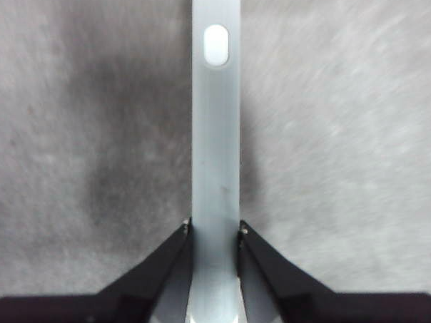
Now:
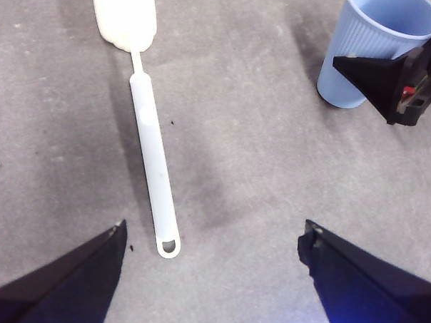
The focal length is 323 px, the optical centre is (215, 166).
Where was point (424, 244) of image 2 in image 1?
out of view
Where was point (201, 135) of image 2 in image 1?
[278, 145]
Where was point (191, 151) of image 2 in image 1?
[258, 170]
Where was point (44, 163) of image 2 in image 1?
[22, 163]
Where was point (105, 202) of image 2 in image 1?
[110, 240]
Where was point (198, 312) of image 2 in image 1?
out of view
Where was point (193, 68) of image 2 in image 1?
[282, 31]
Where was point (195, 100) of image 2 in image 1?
[278, 85]
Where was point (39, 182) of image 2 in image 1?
[10, 193]
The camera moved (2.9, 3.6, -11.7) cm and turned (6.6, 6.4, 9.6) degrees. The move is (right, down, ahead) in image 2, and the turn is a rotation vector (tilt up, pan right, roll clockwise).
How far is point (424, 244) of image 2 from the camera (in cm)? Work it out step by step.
In image 1: out of view, so can't triangulate
Estimated depth ≈ 34.8 cm
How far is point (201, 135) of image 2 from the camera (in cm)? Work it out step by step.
In image 1: (278, 145)
Lens distortion: small
Without the rotation = (278, 145) rotated by (-6.6, -6.4, -9.6) degrees = (240, 175)
Parallax in y = 175 − 135 = 40 px
Pixels from centre = 175 − 166 = 9 px
Depth = (focal length × move down − pixels from centre × move ahead) / parallax = (323 × 3.6 − 9 × (-11.7)) / 40 = (1162.8 − (-105.3)) / 40 = 1268.1 / 40 = 31.7 cm
